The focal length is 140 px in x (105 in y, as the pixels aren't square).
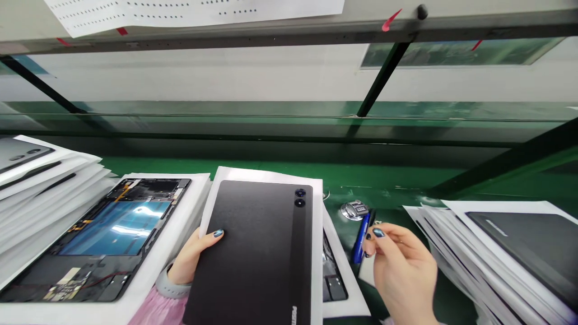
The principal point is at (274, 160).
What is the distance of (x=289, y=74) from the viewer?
176.5 cm

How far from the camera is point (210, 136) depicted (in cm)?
70.1

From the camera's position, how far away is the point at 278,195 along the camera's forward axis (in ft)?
0.73

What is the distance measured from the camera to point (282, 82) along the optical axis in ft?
6.18

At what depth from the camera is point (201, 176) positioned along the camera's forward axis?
0.34 m

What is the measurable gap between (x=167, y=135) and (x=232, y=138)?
1.194ft

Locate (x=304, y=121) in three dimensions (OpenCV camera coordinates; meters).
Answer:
(0.183, -0.325, 0.870)

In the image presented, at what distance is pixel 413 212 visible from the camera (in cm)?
33.5

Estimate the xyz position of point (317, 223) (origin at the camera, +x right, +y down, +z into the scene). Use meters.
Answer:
(0.068, 0.132, 0.225)

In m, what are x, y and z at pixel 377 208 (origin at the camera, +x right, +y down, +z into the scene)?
(0.267, 0.163, 0.368)

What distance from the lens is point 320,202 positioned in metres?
0.24

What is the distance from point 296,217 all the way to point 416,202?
0.39 meters

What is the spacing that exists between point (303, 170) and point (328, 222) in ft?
0.76

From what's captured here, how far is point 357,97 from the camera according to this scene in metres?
1.85

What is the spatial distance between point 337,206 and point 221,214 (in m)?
0.30

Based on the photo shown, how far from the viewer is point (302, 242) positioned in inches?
7.52
